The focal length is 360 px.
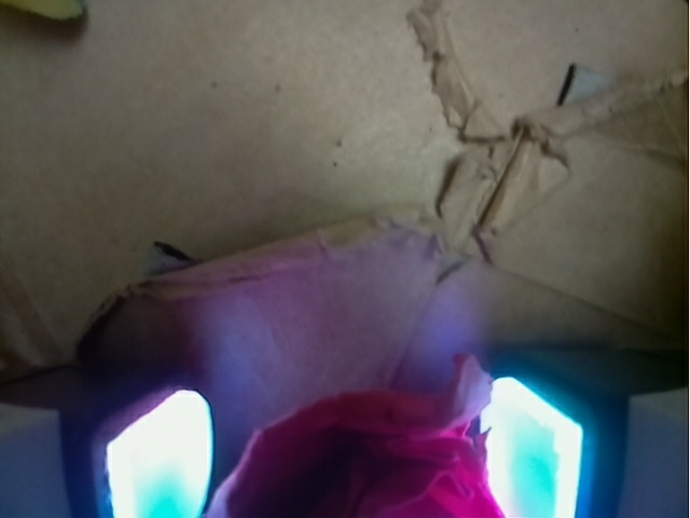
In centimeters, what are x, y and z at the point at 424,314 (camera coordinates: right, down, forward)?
(1.8, 1.0, 6.7)

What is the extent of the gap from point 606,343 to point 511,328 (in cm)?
2.3

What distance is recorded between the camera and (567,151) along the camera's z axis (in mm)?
61

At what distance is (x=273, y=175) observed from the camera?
61mm

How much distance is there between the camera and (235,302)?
66 millimetres

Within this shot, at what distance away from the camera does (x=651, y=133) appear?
0.061m

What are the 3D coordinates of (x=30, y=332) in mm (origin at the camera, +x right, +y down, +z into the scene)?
(-58, 13, 65)

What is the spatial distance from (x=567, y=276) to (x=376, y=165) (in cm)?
4.3

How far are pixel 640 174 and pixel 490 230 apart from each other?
32mm

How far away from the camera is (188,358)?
0.068 meters

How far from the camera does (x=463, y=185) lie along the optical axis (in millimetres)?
63

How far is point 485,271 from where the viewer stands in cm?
6.6

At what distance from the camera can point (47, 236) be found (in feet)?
0.201

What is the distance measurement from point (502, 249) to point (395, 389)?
0.109ft

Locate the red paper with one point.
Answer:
[367,459]
